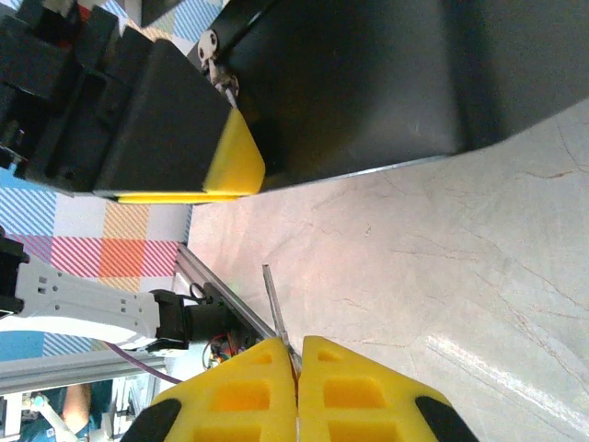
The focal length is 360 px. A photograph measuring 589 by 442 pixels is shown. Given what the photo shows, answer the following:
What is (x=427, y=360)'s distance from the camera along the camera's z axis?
280 millimetres

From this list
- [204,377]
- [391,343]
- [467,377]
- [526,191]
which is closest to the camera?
[204,377]

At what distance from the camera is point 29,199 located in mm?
669

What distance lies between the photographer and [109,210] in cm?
75.1

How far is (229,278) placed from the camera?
1.955ft

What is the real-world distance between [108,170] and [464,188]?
0.24m

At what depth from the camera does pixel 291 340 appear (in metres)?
0.43

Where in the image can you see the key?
(278, 314)

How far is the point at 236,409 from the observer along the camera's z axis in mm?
71

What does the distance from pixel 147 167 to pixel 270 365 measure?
81 millimetres

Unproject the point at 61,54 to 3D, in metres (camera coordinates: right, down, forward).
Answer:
(-0.069, -0.051, 0.108)

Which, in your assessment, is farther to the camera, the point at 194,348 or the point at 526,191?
the point at 194,348

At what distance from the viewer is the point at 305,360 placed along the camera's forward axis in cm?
7.7

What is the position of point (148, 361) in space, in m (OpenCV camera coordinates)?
(-0.300, 0.295, 0.762)

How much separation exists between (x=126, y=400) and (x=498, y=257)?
4.292 ft

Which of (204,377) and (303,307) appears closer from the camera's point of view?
(204,377)

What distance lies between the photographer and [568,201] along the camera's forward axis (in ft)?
0.69

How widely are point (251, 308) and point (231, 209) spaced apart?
0.17 metres

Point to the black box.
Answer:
(386, 75)
